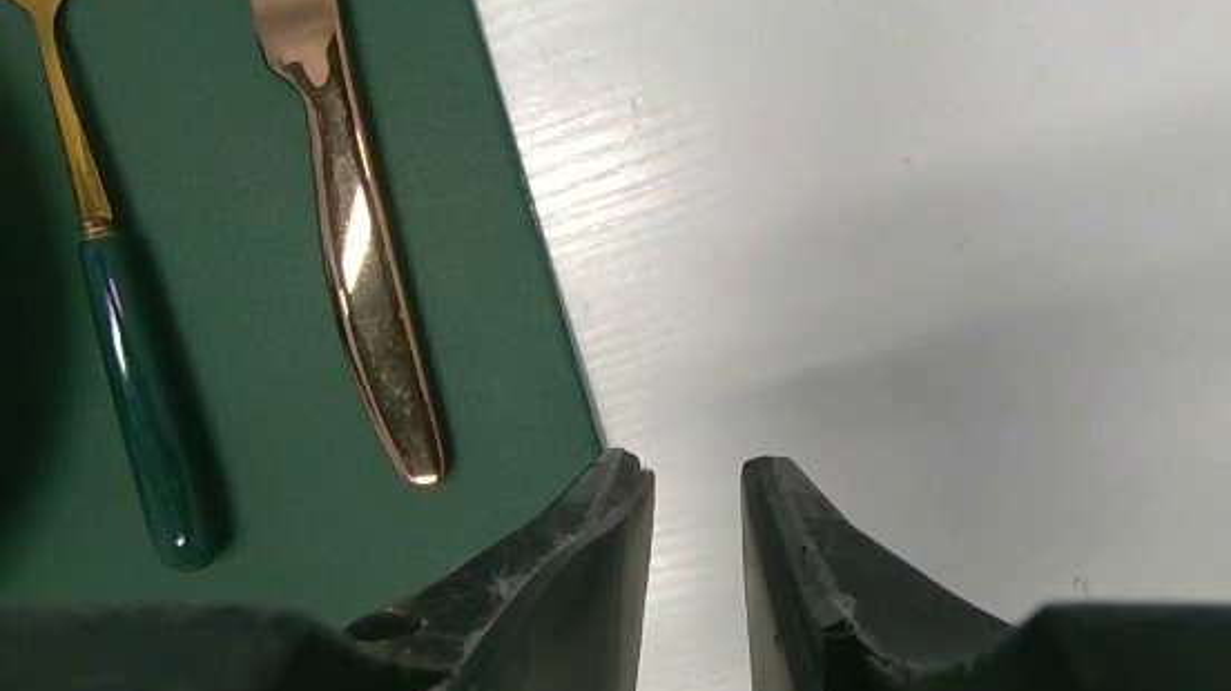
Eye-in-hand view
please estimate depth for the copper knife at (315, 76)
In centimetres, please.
The camera is 19.4 centimetres from the copper knife at (315, 76).
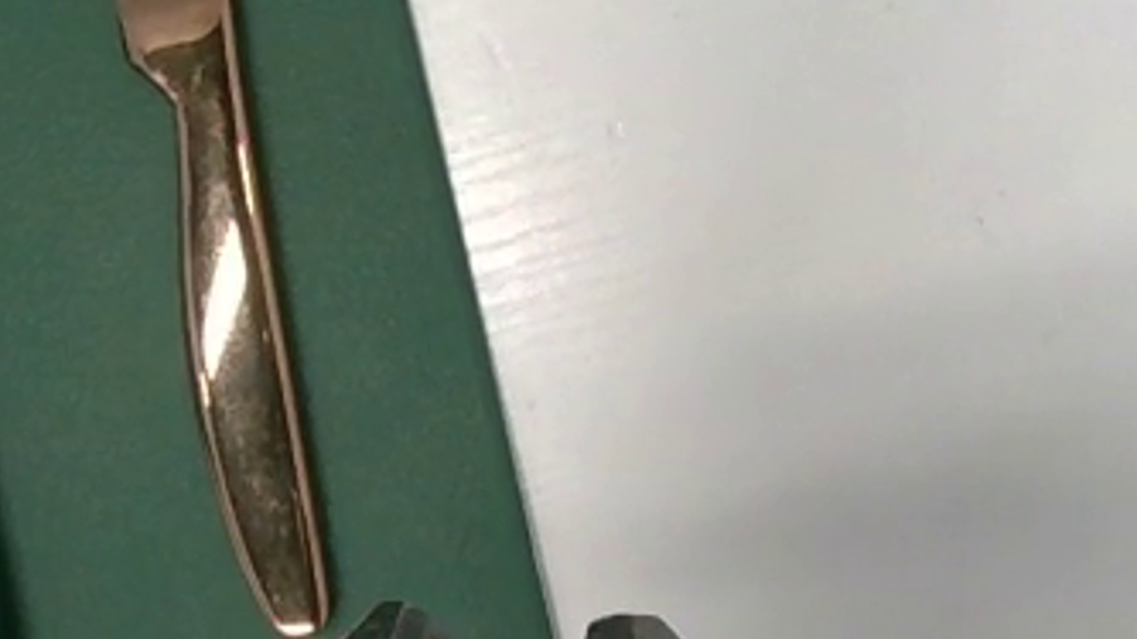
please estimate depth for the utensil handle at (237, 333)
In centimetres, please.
The camera is 22.9 centimetres from the utensil handle at (237, 333).
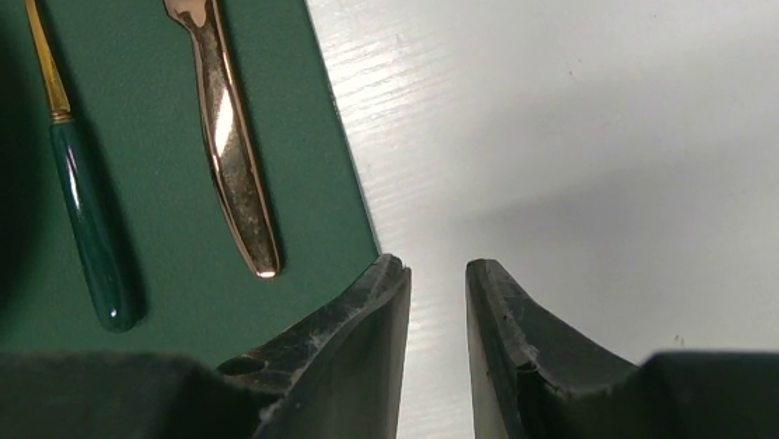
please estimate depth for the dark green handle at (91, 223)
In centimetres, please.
The camera is 20.2 centimetres from the dark green handle at (91, 223).
